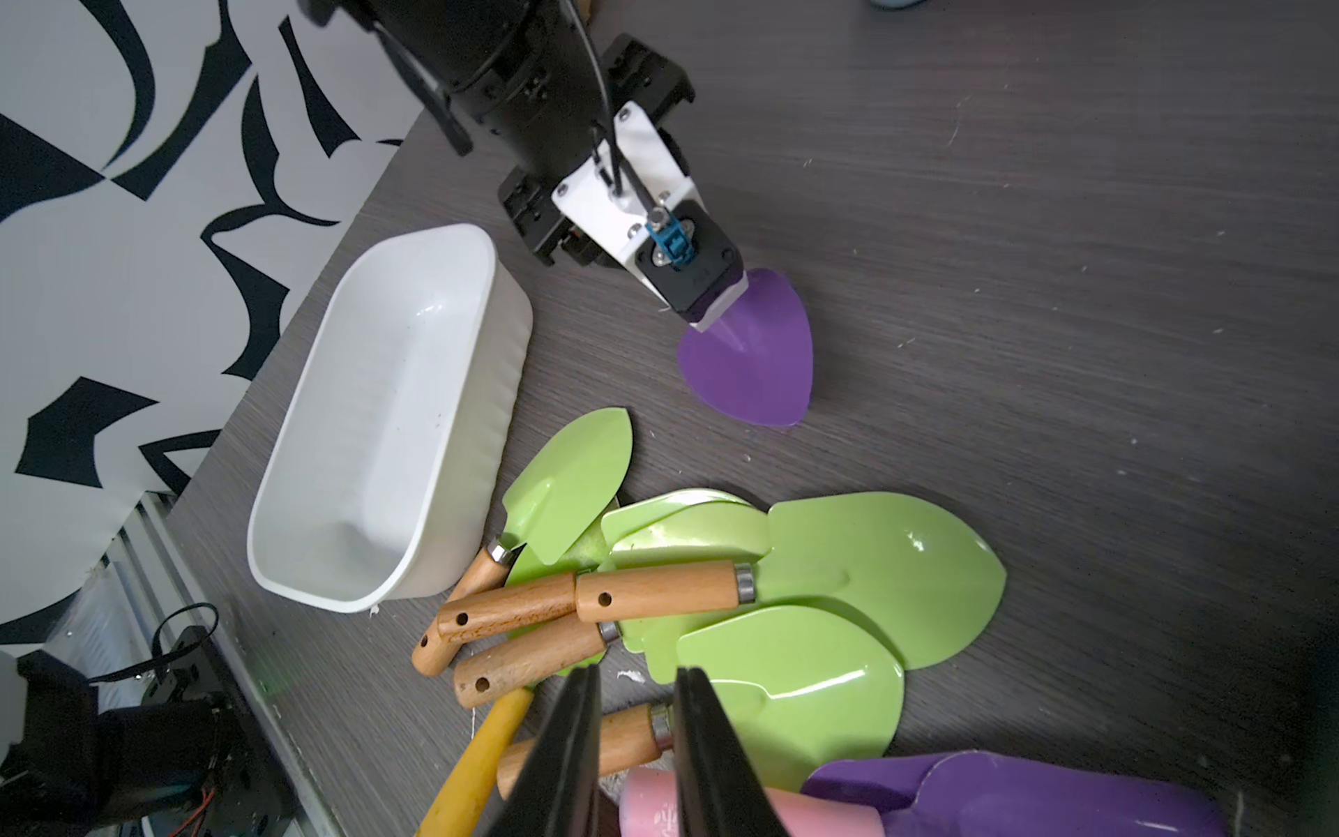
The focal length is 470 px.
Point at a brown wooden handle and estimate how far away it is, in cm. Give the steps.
Position in the image: (685, 588)
Edges: (576, 599), (737, 583)
Apparent size = √((737 - 576)² + (599 - 583)²) = 162 px
True size ≈ 7.8 cm
Depth = focal length × true size / apparent size = 470 × 7.8 / 162 = 22.6 cm
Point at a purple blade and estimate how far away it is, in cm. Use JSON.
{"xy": [746, 361], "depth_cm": 21.8}
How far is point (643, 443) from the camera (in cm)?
29.0
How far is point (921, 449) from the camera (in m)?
0.23
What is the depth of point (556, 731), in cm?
7.5
